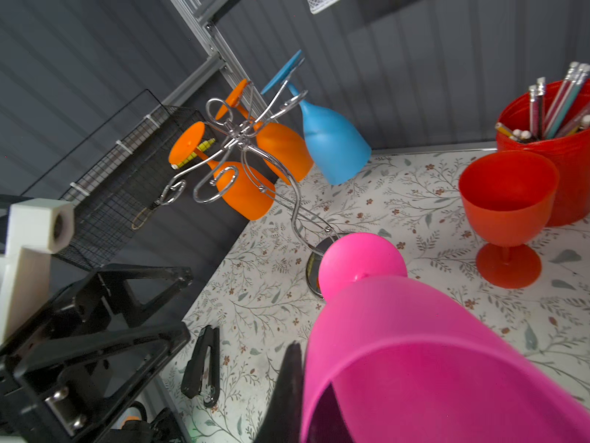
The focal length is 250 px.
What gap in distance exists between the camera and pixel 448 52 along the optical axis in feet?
1.408

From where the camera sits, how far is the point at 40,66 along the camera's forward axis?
506mm

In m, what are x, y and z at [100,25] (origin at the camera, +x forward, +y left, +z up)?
(0.556, 0.427, 0.406)

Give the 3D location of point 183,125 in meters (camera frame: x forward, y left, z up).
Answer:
(0.686, 0.302, 0.246)

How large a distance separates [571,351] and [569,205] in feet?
0.559

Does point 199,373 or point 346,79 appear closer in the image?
point 199,373

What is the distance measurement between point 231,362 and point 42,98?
63.3cm

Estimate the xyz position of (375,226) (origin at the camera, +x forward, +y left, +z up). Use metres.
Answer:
(0.526, -0.174, -0.010)

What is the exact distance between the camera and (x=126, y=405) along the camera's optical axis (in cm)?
16.2

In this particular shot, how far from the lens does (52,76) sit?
1.704 feet

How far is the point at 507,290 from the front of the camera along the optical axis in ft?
1.095

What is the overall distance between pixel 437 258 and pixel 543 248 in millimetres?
135

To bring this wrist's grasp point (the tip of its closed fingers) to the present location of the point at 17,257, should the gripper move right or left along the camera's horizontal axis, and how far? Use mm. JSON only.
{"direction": "left", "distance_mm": 173}

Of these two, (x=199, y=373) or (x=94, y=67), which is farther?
(x=94, y=67)

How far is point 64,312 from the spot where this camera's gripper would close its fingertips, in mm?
199

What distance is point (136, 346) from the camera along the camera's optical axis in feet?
0.539

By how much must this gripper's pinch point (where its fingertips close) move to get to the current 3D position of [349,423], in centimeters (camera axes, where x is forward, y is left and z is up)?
(0.8, -2.0, -3.0)

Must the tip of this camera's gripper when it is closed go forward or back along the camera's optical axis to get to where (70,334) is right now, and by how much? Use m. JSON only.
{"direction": "forward", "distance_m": 0.100}

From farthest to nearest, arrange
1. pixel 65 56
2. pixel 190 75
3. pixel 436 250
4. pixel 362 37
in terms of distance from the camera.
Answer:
pixel 190 75 > pixel 65 56 > pixel 362 37 > pixel 436 250

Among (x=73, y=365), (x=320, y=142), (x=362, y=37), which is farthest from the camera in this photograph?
(x=362, y=37)

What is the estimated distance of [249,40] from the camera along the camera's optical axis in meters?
0.655

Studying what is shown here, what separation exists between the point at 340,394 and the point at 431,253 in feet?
1.255

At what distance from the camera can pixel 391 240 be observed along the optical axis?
48.4 cm

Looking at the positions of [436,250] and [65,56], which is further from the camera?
[65,56]

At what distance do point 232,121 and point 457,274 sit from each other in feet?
1.296

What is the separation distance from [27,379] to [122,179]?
578 mm

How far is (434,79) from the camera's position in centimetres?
47.6
